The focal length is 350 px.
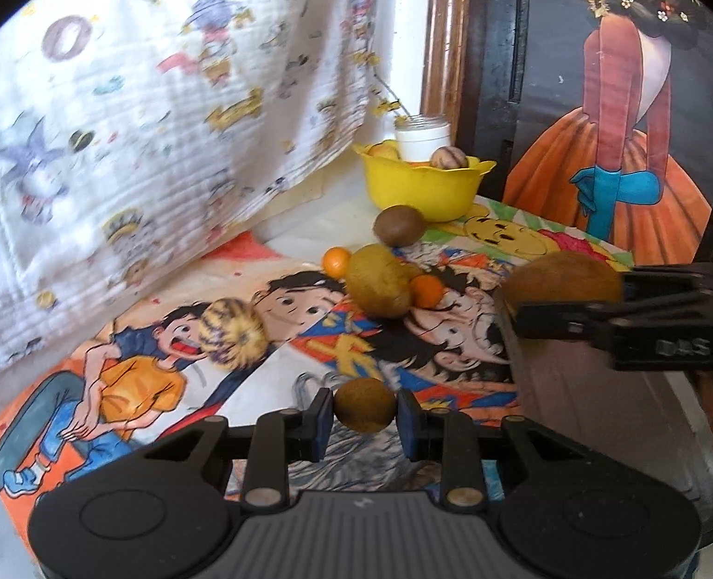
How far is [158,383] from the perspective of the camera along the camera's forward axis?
214 millimetres

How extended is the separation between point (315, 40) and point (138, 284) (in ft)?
1.149

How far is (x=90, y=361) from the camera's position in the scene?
0.216 metres

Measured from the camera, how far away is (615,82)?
0.516 metres

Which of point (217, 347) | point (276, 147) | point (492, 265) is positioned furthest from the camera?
point (492, 265)

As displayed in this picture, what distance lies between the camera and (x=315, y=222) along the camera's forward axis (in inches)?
18.93

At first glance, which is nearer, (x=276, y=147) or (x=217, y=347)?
(x=217, y=347)

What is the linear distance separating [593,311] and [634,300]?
74mm

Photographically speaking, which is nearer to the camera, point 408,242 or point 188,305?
point 188,305

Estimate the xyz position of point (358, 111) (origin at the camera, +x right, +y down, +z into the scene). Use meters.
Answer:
(0.001, -0.270, 0.472)

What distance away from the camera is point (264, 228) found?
0.419 metres

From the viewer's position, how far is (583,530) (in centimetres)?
3.9

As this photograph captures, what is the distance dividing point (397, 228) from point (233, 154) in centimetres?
21.3

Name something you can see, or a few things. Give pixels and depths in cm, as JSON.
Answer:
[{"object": "white jar", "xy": [424, 138], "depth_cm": 43.6}, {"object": "small brown fruit", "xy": [365, 404], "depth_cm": 13.4}, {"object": "cartoon-print table cover", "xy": [143, 363], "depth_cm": 22.7}, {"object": "yellow bowl", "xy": [424, 187], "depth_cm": 44.4}, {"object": "green-brown pear", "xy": [378, 280], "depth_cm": 28.1}, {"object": "striped yellow fruit", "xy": [232, 333], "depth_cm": 21.4}]

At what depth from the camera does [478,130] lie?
74.5 cm

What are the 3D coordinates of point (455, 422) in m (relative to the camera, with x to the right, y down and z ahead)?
(0.028, 0.038, 0.090)

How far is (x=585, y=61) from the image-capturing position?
0.529 metres

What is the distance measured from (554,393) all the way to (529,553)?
0.233 meters
